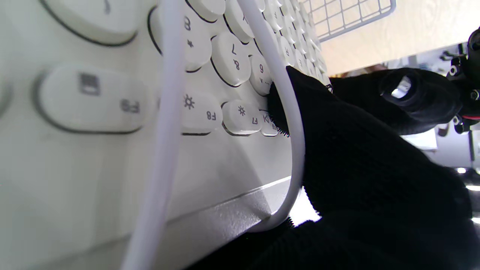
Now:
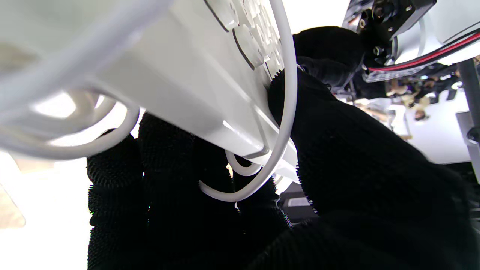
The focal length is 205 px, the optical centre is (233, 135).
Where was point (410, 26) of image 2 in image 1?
out of view
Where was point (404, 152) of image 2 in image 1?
on the gripper
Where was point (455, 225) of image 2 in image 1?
on the gripper
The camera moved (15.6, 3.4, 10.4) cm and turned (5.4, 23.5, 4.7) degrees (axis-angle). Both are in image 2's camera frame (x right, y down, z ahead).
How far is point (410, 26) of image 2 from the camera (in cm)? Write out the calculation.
Same point in image 1: out of view, so can't triangulate
Depth by eye ≈ 19.3 cm
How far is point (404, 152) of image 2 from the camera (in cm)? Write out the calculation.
Same point in image 1: it moves with the camera, so can't triangulate
Depth by eye ≈ 5.5 cm
